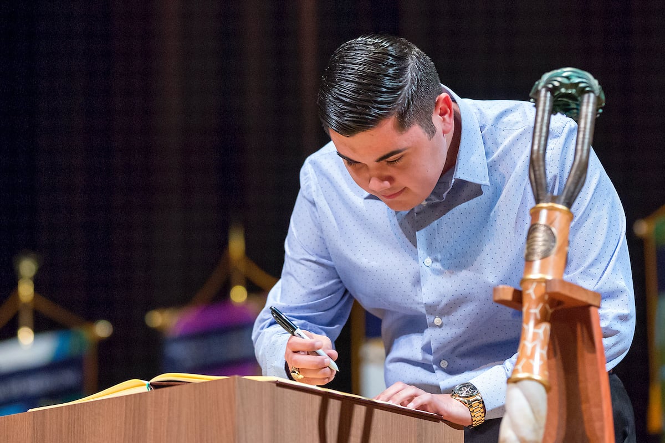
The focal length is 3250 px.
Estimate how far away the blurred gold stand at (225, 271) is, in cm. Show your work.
Edge pixels: (243, 226), (148, 326)
Real size ≈ 25.3 cm
Apparent size = √((243 - 148)² + (326 - 226)²) = 138 px
Distance from the camera = focal length × real size / apparent size = 3250 × 25.3 / 138 = 595.8 cm
